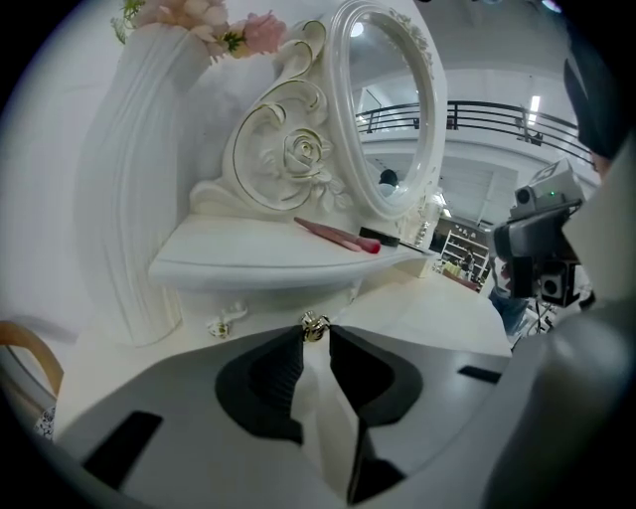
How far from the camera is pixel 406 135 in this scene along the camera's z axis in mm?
2258

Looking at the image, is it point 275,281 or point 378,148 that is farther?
point 378,148

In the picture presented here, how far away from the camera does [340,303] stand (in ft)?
0.471

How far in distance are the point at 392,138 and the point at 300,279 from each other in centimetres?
383.6

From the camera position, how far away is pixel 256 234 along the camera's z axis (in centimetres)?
12.5

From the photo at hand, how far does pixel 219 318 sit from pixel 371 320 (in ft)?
0.642

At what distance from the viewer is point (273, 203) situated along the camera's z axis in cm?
18.7

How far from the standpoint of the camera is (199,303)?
0.070 metres

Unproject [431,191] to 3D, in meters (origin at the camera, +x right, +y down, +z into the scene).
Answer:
(0.455, -0.246, 0.477)

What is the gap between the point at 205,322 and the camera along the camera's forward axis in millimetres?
75

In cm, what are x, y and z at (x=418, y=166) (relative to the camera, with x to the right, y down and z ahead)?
(37.2, -31.4, 43.2)

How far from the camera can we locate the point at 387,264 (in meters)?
0.170

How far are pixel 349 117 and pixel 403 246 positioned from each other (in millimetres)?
309

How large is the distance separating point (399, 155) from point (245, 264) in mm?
3734

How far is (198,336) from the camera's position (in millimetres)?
77

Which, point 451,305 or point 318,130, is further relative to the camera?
point 451,305

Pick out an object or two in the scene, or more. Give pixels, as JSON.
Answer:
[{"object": "knob", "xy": [315, 324]}]

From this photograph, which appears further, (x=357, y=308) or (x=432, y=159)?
(x=432, y=159)
